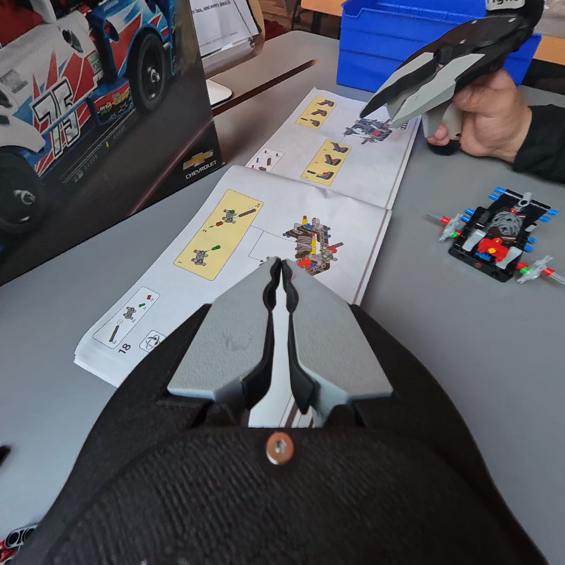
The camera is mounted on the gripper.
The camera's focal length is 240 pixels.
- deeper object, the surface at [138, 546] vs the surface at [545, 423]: The surface at [545, 423].
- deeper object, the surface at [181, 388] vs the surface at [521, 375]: The surface at [521, 375].
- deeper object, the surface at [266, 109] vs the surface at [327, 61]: The surface at [327, 61].
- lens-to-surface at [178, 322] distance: 20.1cm.
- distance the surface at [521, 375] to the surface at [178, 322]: 27.8cm.
